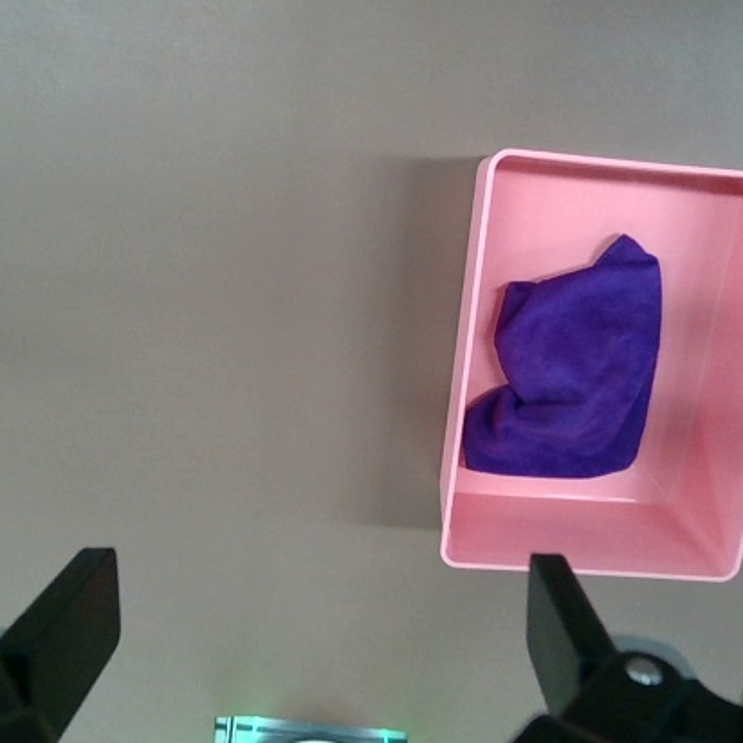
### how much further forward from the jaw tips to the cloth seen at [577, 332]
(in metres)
0.409 metres

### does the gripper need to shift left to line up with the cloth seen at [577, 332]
No

